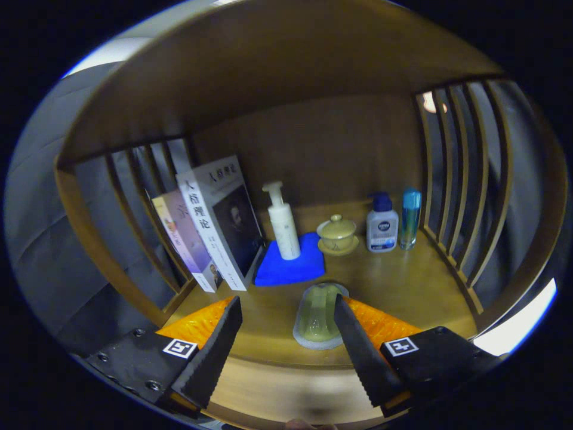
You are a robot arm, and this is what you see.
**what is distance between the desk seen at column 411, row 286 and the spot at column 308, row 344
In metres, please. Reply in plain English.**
That's roughly 0.20 m.

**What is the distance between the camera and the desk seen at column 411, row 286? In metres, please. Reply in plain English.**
Depth: 0.26 m.

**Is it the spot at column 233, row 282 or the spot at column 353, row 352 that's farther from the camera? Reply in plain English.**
The spot at column 233, row 282 is the farther one.

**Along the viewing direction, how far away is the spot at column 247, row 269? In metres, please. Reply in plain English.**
It's 0.36 m away.

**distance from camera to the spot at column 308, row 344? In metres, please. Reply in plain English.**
It's about 0.20 m away.

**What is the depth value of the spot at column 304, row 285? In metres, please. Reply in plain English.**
That's 0.33 m.

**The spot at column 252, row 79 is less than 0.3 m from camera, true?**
yes

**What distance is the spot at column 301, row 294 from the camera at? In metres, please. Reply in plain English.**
About 0.31 m from the camera.

